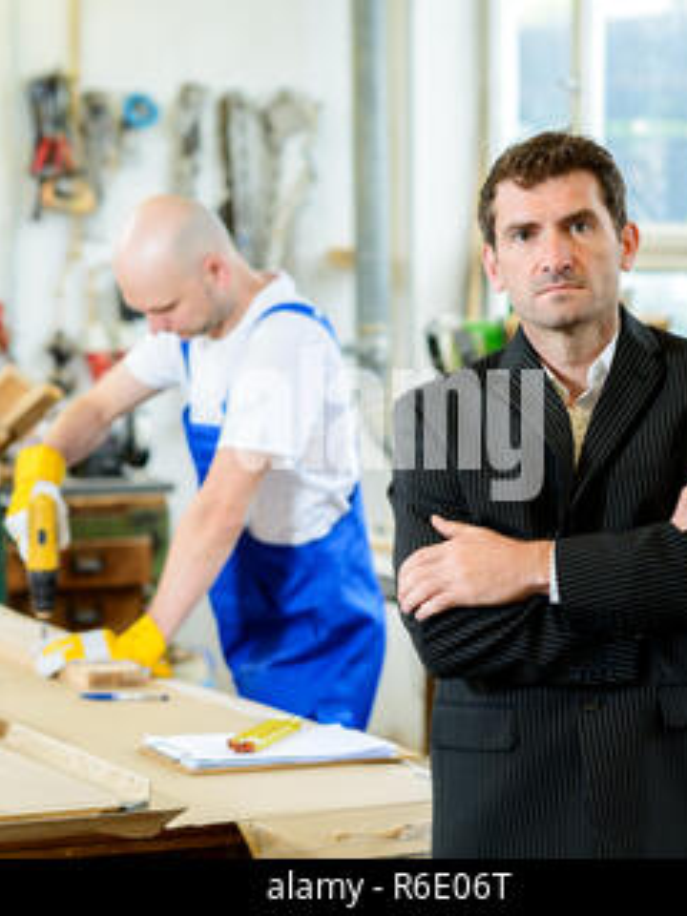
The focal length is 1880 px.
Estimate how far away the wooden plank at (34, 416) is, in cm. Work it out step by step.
Endpoints: (8, 434), (56, 386)
Real span ~ 16.6 cm
Span in the image = sqrt((56 - 8)**2 + (434 - 386)**2) = 68 px
Depth = focal length * real span / span in the image = 1880 * 16.6 / 68 = 458.9 cm
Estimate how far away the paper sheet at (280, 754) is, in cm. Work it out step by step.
Endpoints: (158, 755), (386, 740)
Real span ~ 33.2 cm
Span in the image = sqrt((386 - 158)**2 + (755 - 740)**2) = 228 px
Depth = focal length * real span / span in the image = 1880 * 33.2 / 228 = 273.8 cm
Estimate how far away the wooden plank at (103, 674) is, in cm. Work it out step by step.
Endpoints: (55, 677), (150, 676)
Real span ~ 16.2 cm
Span in the image = sqrt((150 - 55)**2 + (677 - 676)**2) = 95 px
Depth = focal length * real span / span in the image = 1880 * 16.2 / 95 = 320.6 cm
